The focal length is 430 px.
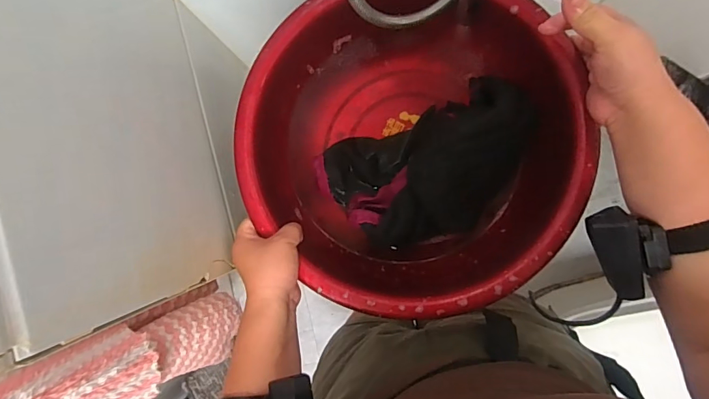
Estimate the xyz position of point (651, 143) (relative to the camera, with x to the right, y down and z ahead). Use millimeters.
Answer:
(226, -42, 330)

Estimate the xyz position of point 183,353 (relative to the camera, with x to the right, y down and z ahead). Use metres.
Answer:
(-0.149, 0.133, 0.378)

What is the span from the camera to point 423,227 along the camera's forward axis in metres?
0.49

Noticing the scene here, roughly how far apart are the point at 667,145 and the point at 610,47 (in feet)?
0.28

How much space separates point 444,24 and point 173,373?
47.5 centimetres

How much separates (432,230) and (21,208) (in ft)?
1.22

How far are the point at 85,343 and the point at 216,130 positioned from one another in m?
0.29

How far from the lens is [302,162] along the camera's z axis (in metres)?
0.55

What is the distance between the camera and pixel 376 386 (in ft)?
1.45

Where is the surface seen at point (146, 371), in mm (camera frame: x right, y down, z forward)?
(-152, 126, 318)

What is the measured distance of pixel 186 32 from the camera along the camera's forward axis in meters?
0.51

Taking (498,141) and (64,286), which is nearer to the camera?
(64,286)

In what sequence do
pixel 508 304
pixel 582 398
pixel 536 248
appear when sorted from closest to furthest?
pixel 582 398, pixel 536 248, pixel 508 304

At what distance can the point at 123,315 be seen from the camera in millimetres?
281

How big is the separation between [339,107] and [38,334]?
0.42 meters

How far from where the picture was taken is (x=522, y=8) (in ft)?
1.45

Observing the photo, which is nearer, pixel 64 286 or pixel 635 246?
pixel 64 286

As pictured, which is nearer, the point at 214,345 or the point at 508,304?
the point at 214,345

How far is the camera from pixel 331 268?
1.681 ft

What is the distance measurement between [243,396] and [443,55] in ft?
1.43

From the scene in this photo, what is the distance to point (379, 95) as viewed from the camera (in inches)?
22.39

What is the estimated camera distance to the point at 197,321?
1.290 feet

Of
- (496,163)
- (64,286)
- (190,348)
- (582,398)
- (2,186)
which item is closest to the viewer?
(2,186)
